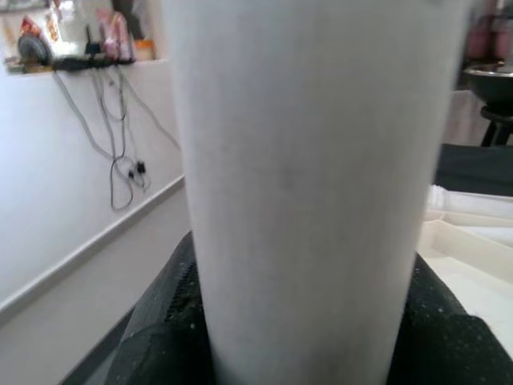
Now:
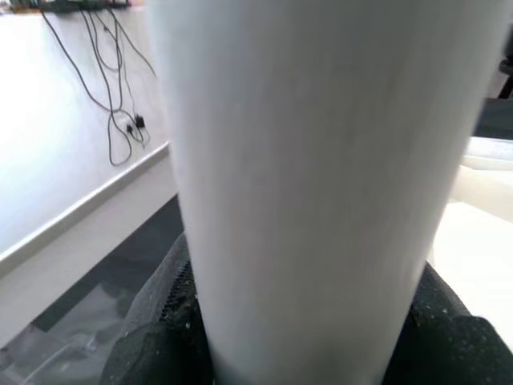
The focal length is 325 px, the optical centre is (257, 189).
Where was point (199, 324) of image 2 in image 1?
on the gripper
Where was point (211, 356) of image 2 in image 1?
on the gripper
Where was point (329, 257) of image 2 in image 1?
out of view
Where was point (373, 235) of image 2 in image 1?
out of view
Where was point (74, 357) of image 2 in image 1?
out of view
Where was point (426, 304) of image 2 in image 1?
on the gripper
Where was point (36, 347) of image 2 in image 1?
out of view
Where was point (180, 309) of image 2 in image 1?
on the gripper
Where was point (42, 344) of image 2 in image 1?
out of view
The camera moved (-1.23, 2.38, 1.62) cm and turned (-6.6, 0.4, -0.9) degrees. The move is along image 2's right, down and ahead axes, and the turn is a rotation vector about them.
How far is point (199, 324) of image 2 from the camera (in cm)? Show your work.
In image 1: it moves with the camera, so can't triangulate
Depth by eye ≈ 6.2 cm
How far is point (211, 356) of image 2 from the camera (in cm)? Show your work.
In image 1: it moves with the camera, so can't triangulate
Depth by eye ≈ 6.4 cm
